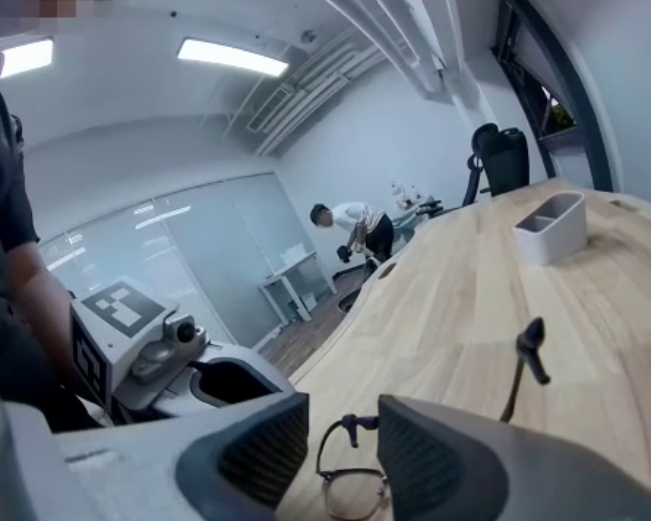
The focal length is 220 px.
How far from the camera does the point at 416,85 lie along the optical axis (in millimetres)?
2203

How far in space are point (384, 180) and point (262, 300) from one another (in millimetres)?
2582

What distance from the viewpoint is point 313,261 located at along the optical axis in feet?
12.624

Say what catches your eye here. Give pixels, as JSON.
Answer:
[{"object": "person", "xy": [343, 218]}]

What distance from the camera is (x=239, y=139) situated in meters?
3.624

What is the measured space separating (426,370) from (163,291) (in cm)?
297.5

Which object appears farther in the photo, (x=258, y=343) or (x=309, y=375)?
(x=258, y=343)

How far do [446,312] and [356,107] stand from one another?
12.142ft

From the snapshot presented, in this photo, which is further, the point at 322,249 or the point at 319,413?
the point at 322,249

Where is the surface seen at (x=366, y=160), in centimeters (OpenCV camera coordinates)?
(61.6, -156.8, 327.9)

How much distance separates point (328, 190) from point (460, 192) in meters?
2.104

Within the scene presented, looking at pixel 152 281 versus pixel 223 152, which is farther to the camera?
pixel 223 152

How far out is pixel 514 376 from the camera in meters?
0.155

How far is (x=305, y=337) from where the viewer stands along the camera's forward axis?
2.564 m

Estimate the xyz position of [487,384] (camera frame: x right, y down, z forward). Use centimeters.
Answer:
(16.3, 12.2, 16.7)

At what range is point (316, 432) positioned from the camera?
225 mm

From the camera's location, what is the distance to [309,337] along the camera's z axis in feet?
8.196

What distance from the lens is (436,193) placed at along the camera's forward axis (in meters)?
2.879
